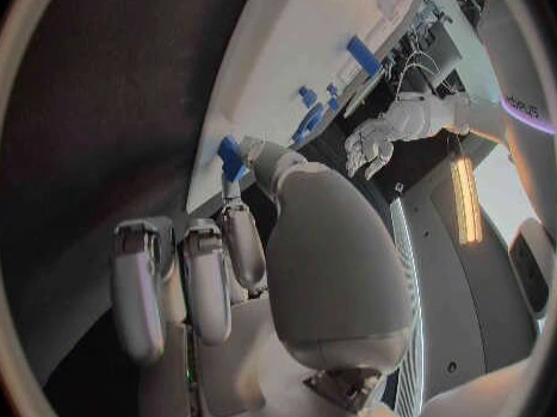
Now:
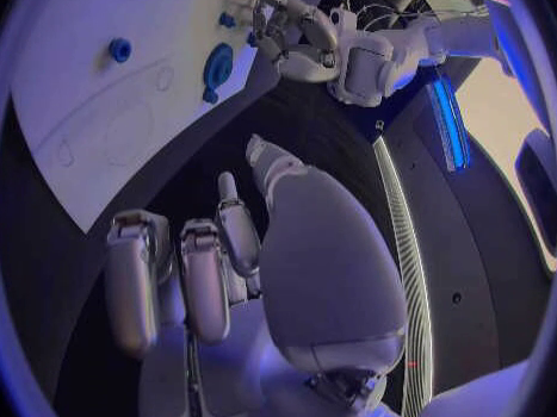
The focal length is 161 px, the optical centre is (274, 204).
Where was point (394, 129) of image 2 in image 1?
[412, 194]
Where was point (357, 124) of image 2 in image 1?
[378, 183]
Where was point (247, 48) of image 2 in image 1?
[325, 106]
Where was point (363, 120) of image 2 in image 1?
[384, 181]
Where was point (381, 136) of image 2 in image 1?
[399, 198]
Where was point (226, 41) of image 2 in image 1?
[322, 101]
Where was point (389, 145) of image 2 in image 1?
[406, 210]
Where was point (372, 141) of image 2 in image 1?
[390, 201]
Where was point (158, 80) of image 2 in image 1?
[286, 118]
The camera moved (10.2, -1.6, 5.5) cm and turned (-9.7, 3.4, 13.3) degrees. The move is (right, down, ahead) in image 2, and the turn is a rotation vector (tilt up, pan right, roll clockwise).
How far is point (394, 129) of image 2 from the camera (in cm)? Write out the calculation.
Same point in image 1: (412, 194)
Lens distortion: too large to triangulate
Depth by eye ≈ 210.0 cm
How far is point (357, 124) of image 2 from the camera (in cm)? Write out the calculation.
Same point in image 1: (378, 183)
Lens distortion: too large to triangulate
Depth by eye ≈ 232.5 cm
